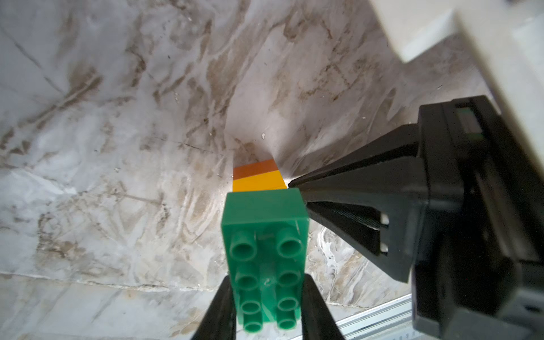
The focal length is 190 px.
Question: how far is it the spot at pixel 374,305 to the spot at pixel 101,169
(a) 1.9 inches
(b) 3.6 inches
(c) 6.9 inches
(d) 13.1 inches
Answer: (d) 13.1 inches

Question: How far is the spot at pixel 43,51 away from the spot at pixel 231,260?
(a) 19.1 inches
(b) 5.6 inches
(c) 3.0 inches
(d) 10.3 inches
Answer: (b) 5.6 inches

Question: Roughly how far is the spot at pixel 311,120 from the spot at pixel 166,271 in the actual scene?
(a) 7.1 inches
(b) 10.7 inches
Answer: (a) 7.1 inches

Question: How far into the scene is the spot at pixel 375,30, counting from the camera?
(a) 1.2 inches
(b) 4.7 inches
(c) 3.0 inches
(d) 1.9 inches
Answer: (b) 4.7 inches

